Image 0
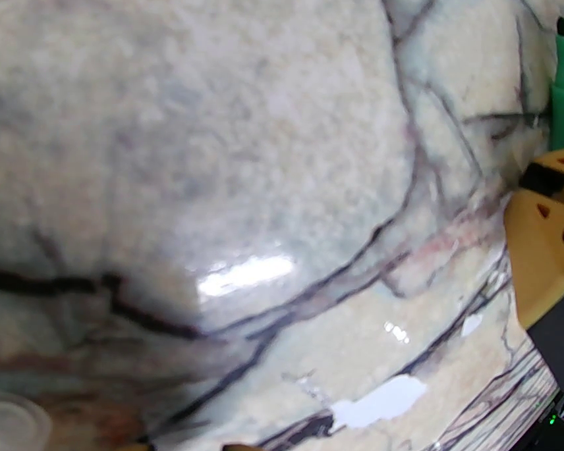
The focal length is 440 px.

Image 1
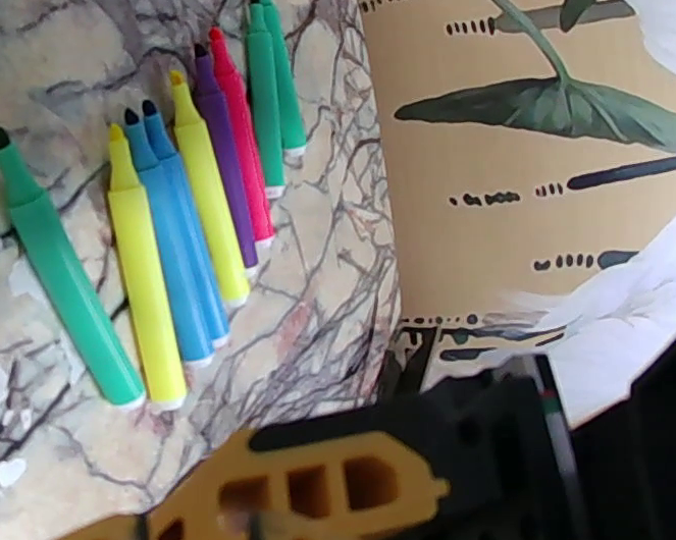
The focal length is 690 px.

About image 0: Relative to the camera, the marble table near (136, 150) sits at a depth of 6.3 cm.
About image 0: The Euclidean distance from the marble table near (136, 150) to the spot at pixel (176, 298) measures 2.8 cm.
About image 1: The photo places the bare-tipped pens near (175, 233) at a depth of 28.2 cm.
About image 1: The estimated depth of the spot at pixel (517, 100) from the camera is 70.8 cm.
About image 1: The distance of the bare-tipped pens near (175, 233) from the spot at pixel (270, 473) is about 17.9 cm.
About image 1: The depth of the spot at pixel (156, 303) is 27.0 cm.
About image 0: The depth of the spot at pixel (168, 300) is 7.6 cm.
